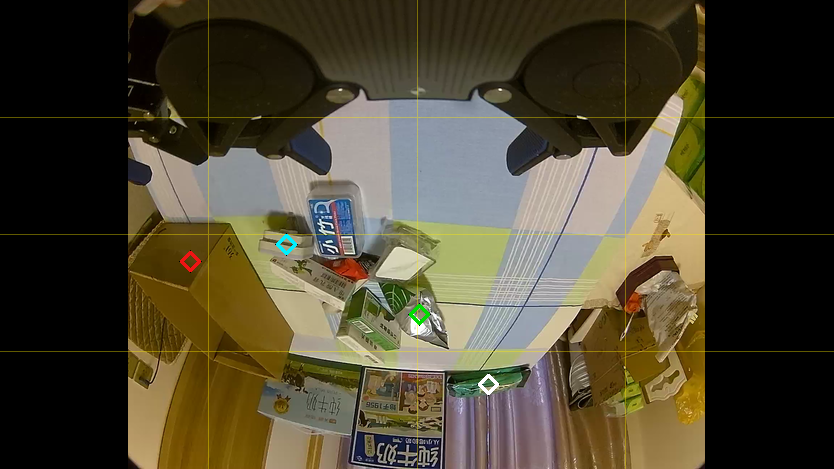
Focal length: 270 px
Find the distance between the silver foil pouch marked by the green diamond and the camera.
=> 40.0 centimeters.
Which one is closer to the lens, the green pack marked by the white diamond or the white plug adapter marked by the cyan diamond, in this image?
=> The white plug adapter.
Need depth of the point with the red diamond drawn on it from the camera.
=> 28.0 centimeters.
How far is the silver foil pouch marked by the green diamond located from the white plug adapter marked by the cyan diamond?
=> 22.1 centimeters.
